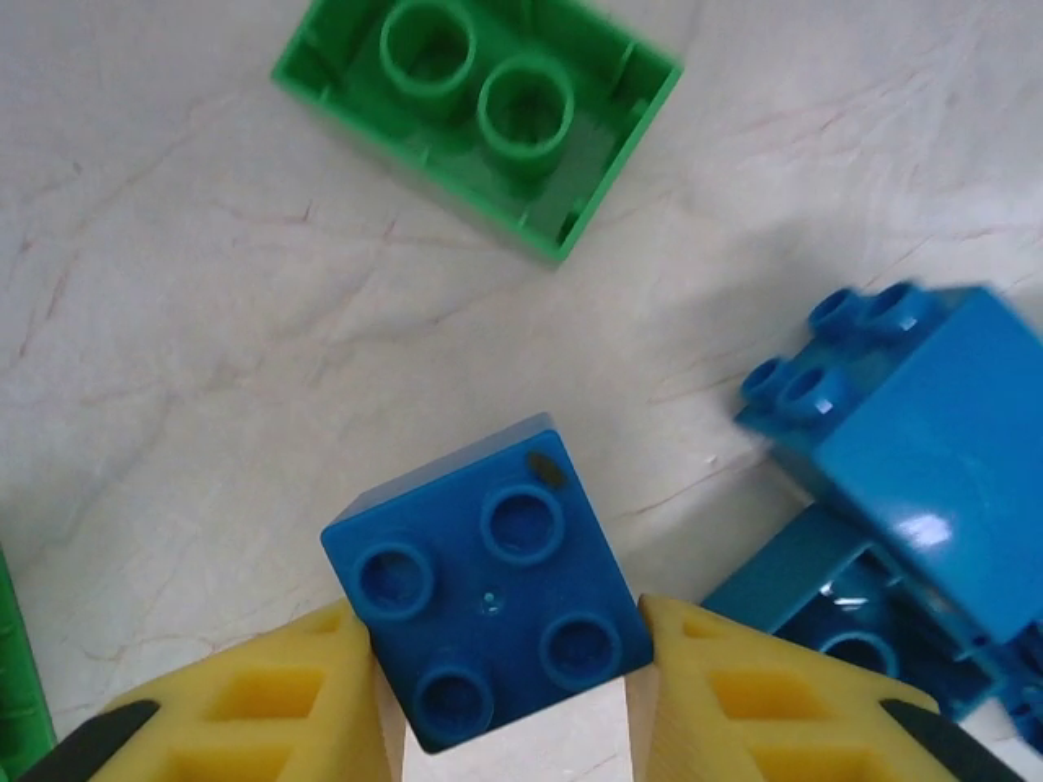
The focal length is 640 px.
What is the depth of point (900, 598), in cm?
9.8
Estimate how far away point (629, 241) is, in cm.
11.2
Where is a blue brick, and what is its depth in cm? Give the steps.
Location: (476, 566)
Opposite edges: (372, 638), (602, 535)
Size in the image = √((602 − 372)² + (638 − 535)²) = 252 px
Actual size ≈ 3.1 cm
Distance = focal length × actual size ÷ size in the image = 640 × 3.1 ÷ 252 = 7.9 cm
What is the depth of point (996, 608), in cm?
8.5
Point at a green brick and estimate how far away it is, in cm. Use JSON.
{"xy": [519, 101], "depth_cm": 9.4}
